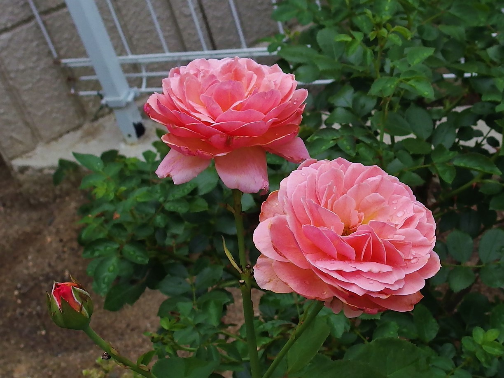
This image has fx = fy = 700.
The pale pink outer petal located at <302, 281> is how far from the camera? Tell me briefly. About 32.7 centimetres.
Tell me how far it is between the pink rose bloom located at <346, 239> and the thick green stem located at <239, 226>. Answer in a sentence. It's about 8.0 centimetres.
Work out whether the pink rose bloom located at <346, 239> or the thick green stem located at <239, 226> is the more distant one. Answer in a sentence. The thick green stem is further away.
So which is further, the surface at <325, 246> or the green leaf located at <307, 344>? Answer in a sentence. The green leaf located at <307, 344> lies farther out.
camera to the rose petal located at <244, 170> distance pls
Tell me briefly. Close to 37.0 centimetres.
How far is the surface at <236, 168> from where the picture was taken? Tell me briefly. Roughly 37.0 centimetres from the viewpoint.
Compute the norm of the vector from the pale pink outer petal located at <302, 281> to the rose petal located at <244, 170>. Answer in a sentence. That's roughly 7.4 centimetres.
how far away is the surface at <405, 166> from the camera in this shot
Answer in a sentence. The depth is 53.2 centimetres.
